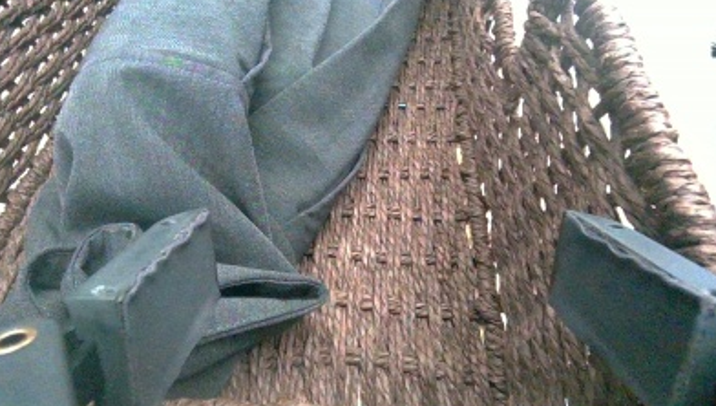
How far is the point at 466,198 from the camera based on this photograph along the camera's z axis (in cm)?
22.0

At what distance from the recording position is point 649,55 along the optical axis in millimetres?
278

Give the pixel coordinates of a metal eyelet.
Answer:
(10,341)

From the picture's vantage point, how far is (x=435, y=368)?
0.565ft

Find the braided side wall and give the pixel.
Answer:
(601, 132)

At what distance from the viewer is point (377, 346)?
0.583 ft

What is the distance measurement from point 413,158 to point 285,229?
89 mm

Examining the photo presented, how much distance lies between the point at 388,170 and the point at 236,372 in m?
0.131

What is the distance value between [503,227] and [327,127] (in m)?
0.103

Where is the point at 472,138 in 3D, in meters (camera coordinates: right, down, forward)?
(0.067, -0.038, 0.235)

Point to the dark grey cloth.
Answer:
(189, 132)

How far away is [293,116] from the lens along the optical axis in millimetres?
199

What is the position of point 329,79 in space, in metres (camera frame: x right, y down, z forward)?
(-0.015, -0.065, 0.211)

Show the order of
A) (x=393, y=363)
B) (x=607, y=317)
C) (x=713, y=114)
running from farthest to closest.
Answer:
(x=713, y=114) → (x=393, y=363) → (x=607, y=317)

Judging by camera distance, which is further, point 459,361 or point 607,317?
point 459,361

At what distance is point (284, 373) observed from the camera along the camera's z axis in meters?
0.170

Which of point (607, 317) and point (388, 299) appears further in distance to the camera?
point (388, 299)

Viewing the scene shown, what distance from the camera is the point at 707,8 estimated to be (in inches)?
11.91

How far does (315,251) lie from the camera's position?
0.205 m

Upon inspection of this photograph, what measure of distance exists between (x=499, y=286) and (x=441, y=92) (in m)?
0.134
